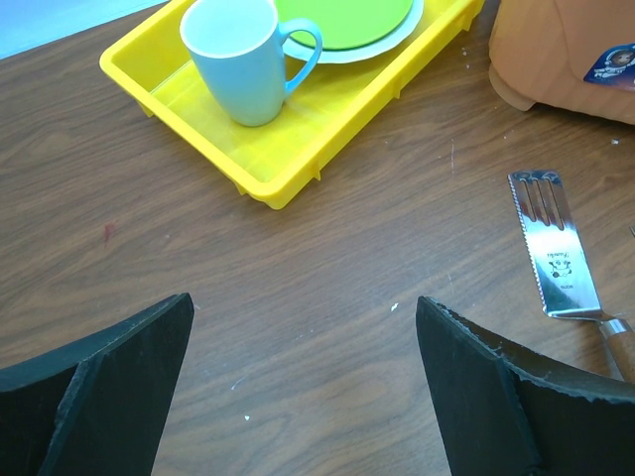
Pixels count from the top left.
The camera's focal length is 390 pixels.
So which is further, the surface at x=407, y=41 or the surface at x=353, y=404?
The surface at x=407, y=41.

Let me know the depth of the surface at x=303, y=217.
14 in.

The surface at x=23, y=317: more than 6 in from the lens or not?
Yes.

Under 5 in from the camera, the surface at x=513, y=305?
No.

